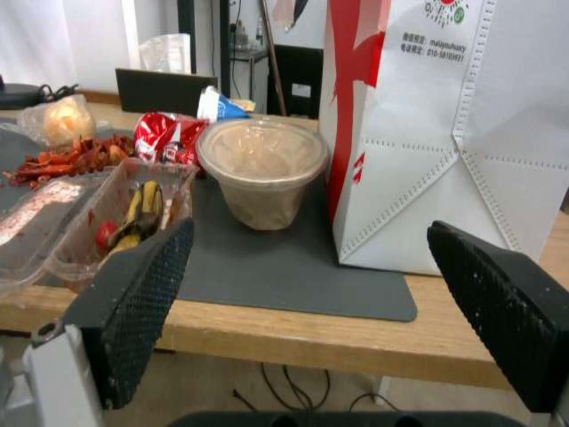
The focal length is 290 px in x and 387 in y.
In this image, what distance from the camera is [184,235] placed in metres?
0.115

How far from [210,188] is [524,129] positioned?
0.350m

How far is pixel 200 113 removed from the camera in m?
0.463

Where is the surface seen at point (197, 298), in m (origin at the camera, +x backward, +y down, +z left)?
(-0.238, 0.052, 0.071)

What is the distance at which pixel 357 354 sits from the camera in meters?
0.208

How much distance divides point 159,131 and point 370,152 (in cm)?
35.1

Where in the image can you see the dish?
(264, 169)

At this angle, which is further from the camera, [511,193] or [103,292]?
[511,193]

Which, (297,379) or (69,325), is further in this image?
(297,379)

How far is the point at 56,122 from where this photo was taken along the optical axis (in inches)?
18.59

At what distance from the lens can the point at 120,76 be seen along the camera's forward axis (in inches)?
27.66

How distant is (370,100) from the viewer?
0.734 feet

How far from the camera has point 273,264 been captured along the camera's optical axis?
280mm

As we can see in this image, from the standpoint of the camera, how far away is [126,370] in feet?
0.245

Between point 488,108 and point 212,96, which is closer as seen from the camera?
point 488,108

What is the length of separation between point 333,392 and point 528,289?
3.664ft

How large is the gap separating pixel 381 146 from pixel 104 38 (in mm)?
803

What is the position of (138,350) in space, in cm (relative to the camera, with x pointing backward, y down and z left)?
(-8.1, 2.9, 4.1)
